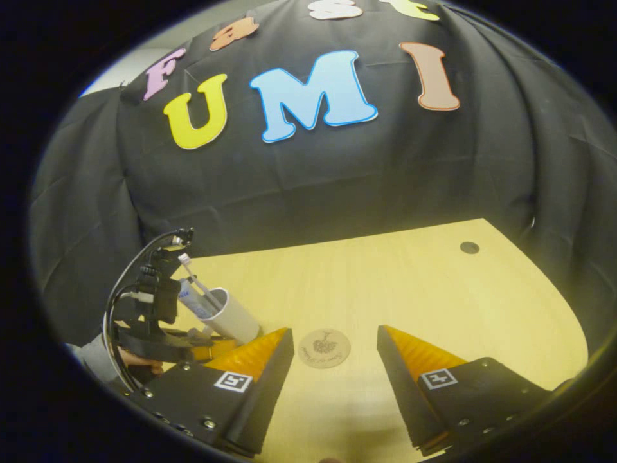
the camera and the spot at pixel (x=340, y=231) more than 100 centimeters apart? No
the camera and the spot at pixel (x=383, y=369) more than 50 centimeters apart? No
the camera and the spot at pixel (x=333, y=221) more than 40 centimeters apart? Yes
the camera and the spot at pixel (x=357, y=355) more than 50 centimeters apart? No
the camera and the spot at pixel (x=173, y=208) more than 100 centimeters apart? No
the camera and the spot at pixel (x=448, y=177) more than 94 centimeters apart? No
